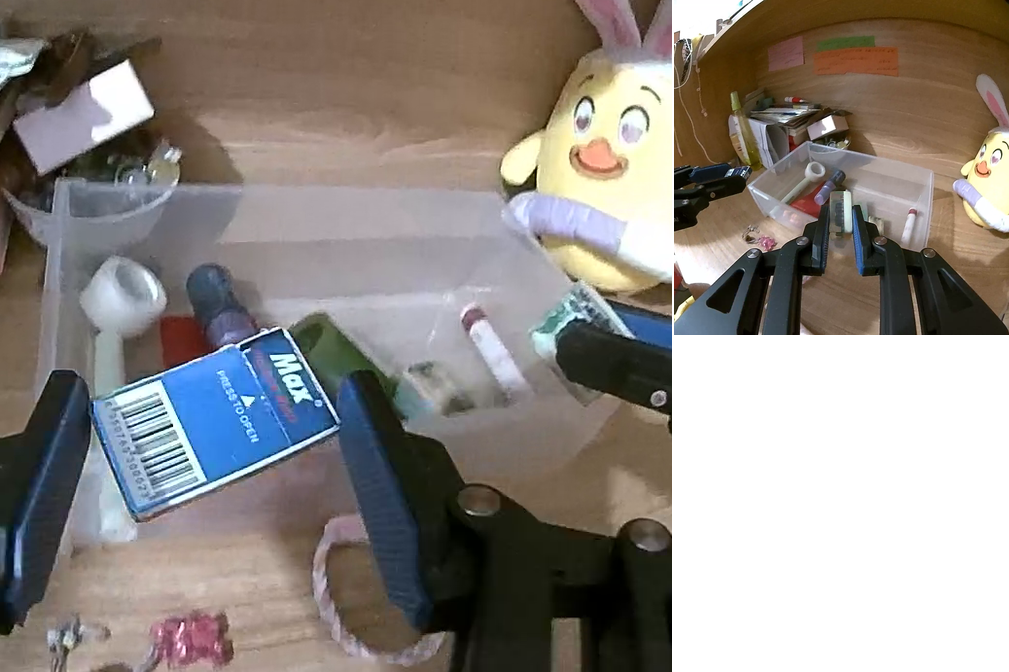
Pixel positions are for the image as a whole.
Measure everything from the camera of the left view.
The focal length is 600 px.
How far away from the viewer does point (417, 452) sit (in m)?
0.10

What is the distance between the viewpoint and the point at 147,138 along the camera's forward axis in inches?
13.34

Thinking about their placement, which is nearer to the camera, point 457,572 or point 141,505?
point 457,572

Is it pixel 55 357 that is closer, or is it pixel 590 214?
pixel 55 357

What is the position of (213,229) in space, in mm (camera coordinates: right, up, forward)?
(-65, 56, 308)

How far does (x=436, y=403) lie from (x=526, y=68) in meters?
0.29

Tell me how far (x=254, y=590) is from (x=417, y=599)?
0.17m

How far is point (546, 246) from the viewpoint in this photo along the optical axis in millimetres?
431

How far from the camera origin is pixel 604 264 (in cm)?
39.2

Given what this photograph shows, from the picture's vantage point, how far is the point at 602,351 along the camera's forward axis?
0.17 m

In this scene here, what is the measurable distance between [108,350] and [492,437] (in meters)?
0.18

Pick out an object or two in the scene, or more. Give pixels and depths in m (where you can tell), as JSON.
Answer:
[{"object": "pink trinket", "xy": [193, 639], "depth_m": 0.204}, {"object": "yellow plush chick", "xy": [619, 179], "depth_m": 0.368}, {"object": "blue staple box", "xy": [235, 424], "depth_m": 0.120}, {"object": "pink bracelet", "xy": [361, 626]}, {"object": "banknote", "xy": [566, 314], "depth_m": 0.188}, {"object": "clear plastic bin", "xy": [312, 197]}]

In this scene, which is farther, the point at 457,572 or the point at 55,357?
the point at 55,357

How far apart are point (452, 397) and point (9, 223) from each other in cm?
27.1

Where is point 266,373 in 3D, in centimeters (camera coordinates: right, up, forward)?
(-1.4, -0.8, 12.6)

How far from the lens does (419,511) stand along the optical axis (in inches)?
3.34

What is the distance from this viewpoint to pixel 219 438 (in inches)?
4.64

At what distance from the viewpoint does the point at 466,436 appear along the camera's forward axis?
8.81 inches
